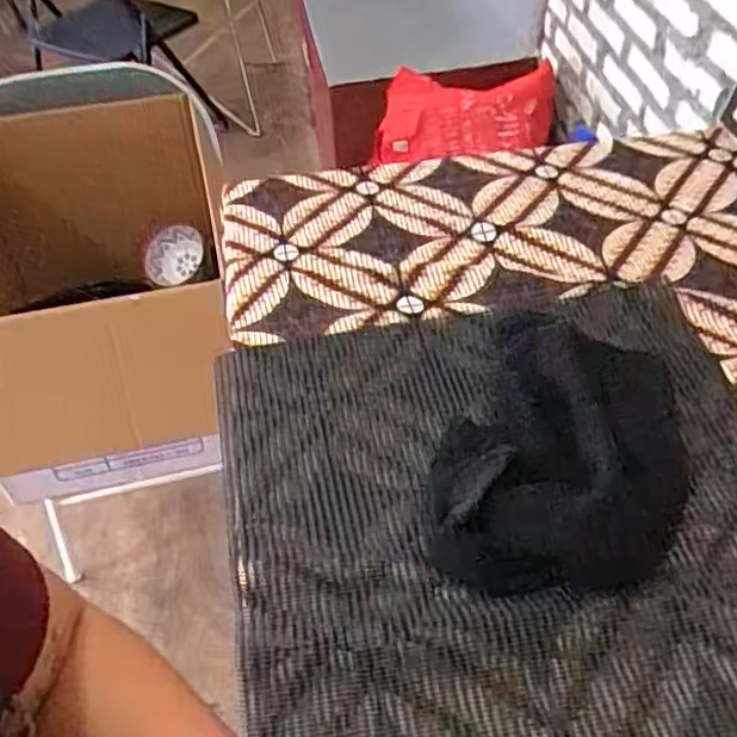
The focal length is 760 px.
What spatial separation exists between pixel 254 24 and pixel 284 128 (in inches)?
14.47

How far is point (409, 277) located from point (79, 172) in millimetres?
776

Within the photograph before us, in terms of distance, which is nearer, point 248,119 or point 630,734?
point 630,734

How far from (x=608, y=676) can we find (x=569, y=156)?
0.620 metres

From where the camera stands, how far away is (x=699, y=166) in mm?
867

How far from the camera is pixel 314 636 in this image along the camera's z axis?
50.4 cm

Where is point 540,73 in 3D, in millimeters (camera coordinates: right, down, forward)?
(389, -666, 1705)

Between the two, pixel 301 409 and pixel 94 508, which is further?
pixel 94 508

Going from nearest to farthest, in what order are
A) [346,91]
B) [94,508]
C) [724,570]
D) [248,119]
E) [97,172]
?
[724,570] → [97,172] → [94,508] → [346,91] → [248,119]

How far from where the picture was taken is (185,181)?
1209 millimetres

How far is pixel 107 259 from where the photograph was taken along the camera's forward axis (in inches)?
51.85

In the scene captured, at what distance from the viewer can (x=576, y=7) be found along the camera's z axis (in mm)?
1774

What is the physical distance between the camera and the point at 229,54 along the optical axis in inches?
87.88

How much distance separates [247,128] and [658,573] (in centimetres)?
219.0

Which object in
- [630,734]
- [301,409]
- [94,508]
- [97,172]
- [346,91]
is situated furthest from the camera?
[346,91]

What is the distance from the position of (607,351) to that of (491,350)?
9.9cm

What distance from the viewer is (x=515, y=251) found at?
0.783 meters

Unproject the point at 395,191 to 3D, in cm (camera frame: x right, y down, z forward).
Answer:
(3.0, -20.0, 85.3)

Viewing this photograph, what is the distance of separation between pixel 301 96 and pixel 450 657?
202.9 cm

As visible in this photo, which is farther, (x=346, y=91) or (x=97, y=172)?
(x=346, y=91)

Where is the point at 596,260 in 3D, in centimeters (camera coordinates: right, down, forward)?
(22.9, -10.8, 75.8)

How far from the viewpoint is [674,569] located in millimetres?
523

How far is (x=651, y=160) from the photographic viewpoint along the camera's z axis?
879 mm
